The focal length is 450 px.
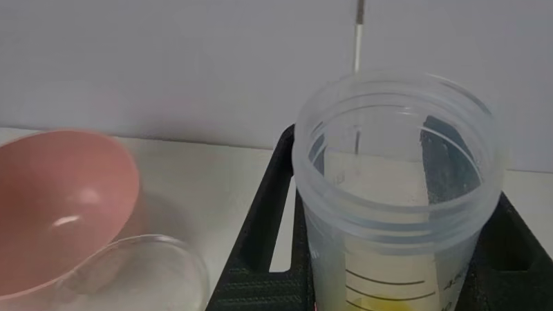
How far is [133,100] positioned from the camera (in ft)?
1.490

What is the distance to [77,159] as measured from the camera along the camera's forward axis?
16.01 inches

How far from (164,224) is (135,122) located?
0.121 m

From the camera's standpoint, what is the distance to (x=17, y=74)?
1.497 feet

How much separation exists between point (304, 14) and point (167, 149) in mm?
219

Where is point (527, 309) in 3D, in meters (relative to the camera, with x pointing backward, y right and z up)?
(-0.066, 0.040, -0.024)

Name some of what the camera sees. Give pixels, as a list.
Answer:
- beaker (128, 305)

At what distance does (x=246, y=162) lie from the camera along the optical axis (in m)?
0.462

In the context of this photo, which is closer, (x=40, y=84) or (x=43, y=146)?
(x=43, y=146)

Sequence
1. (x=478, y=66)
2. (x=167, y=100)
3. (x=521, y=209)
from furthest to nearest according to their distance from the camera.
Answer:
(x=167, y=100), (x=521, y=209), (x=478, y=66)

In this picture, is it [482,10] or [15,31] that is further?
[15,31]

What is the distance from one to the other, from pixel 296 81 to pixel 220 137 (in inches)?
4.63

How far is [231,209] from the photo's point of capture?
425 millimetres

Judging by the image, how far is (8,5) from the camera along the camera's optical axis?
39.5 cm

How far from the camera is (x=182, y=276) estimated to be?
0.380m

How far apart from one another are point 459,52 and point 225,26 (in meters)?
0.189

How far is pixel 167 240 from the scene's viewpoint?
0.395 m

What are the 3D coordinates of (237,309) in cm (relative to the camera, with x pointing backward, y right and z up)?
(-7.3, -0.6, -2.4)
